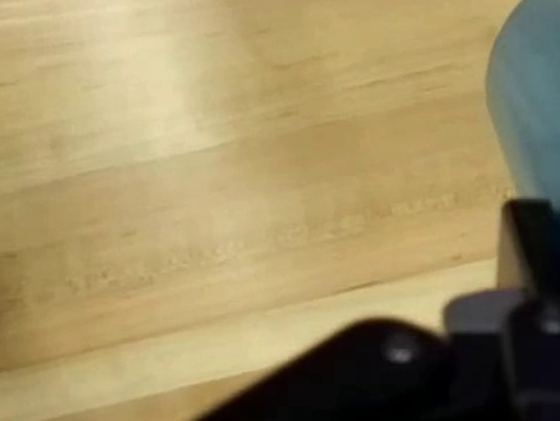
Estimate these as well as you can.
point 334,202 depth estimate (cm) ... 47.3
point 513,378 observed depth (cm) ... 11.2
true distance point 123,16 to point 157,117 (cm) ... 4.5
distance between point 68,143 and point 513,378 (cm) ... 37.4
